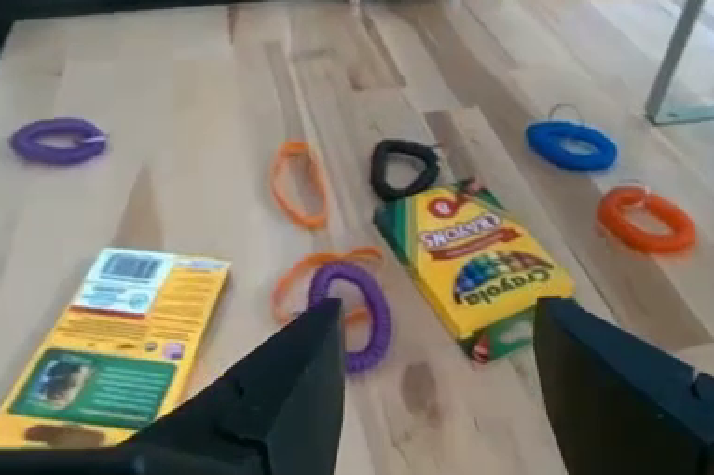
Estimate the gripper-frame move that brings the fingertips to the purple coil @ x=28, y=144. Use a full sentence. The fingertips will meet the purple coil @ x=28, y=144 after a gripper-frame move of 0.251 metres left, 0.041 metres down and 0.284 metres forward.
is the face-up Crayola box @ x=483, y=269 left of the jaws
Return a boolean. false
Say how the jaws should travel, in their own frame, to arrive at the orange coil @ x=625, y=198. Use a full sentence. The hand-frame displacement from the fingertips to the orange coil @ x=625, y=198 is 0.130 metres right, 0.068 metres down and 0.255 metres forward.
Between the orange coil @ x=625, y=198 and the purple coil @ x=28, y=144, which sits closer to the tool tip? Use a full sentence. Between the orange coil @ x=625, y=198 and the purple coil @ x=28, y=144, the closer to the fingers is the orange coil.
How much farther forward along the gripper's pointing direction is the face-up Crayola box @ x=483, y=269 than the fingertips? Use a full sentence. Looking down the gripper's axis, the fingertips are behind the face-up Crayola box @ x=483, y=269 by 0.194 metres.
